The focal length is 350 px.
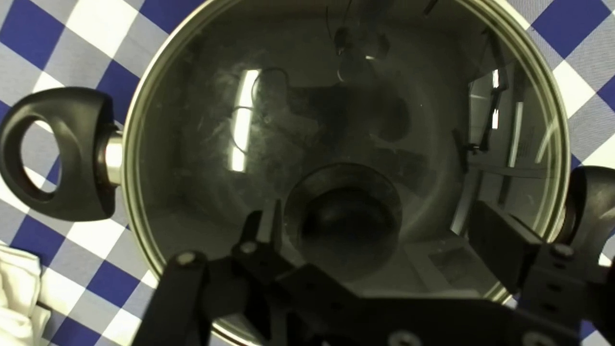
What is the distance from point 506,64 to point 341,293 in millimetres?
171

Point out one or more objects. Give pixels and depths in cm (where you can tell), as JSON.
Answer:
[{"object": "knob", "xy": [349, 228], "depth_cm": 15.6}, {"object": "dark see-through lid", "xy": [336, 125]}]

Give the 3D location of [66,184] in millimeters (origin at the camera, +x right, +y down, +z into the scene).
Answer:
(-141, 7, 205)

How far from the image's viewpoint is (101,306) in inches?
14.39

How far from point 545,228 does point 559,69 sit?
0.152m

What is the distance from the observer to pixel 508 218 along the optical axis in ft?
0.454

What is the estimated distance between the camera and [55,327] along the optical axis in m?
0.376

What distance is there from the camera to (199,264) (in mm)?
106

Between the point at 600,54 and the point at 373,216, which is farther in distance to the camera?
the point at 600,54

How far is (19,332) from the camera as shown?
33.1 centimetres

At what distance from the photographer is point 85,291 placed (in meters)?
0.360

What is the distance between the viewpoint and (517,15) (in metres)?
0.268

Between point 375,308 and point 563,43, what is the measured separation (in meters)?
0.294

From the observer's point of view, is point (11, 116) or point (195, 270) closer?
point (195, 270)

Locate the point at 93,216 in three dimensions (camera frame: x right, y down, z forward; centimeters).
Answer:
(-13.2, 2.7, 21.7)

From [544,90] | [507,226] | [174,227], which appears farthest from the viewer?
[174,227]

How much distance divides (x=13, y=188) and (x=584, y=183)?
12.82 inches

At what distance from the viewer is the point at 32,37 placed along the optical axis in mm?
279
